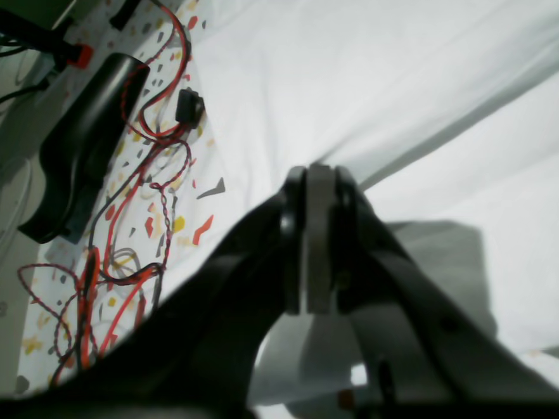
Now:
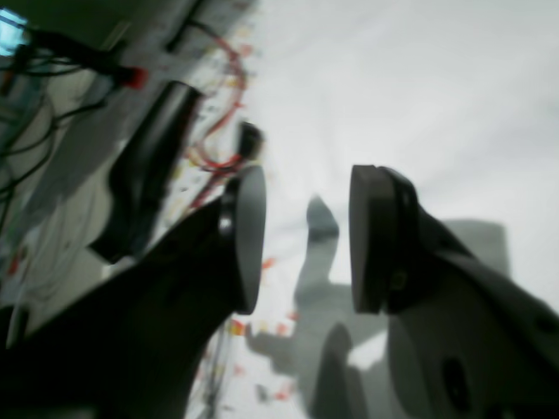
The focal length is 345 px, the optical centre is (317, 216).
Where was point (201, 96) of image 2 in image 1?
[147, 70]
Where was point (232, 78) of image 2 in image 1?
[178, 50]
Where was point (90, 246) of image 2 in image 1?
[20, 228]
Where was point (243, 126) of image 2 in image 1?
[182, 94]
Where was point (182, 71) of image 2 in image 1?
[127, 46]
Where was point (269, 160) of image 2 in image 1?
[208, 127]
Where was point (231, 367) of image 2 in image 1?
hidden
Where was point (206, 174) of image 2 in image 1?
[148, 146]
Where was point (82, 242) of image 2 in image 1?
[17, 226]
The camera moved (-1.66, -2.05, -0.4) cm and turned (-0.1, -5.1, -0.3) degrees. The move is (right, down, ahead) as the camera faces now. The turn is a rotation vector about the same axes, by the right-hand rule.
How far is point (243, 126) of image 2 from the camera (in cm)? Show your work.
Same point in image 1: (182, 94)
Lens distortion: small
With the camera's turn undone = (182, 94) rotated by (0.1, 5.1, 0.3) degrees = (217, 96)
Disparity in y = 96 - 126 = -30 px
Pixels from centre = 96 - 216 = -120 px
Depth = (focal length · move down - pixels from centre · move ahead) / disparity = (345 · (-2.05) - (-120) · (-0.4)) / (-30) = (-707.25 - 48) / (-30) = -755.25 / (-30) = 25.2 cm
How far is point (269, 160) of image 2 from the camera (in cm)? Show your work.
Same point in image 1: (208, 127)
Lens distortion: small
With the camera's turn undone = (208, 127) rotated by (0.1, 5.1, 0.3) degrees = (241, 128)
Disparity in y = 128 - 160 = -32 px
Pixels from centre = 128 - 216 = -88 px
Depth = (focal length · move down - pixels from centre · move ahead) / disparity = (345 · (-2.05) - (-88) · (-0.4)) / (-32) = (-707.25 - 35.2) / (-32) = -742.45 / (-32) = 23.2 cm
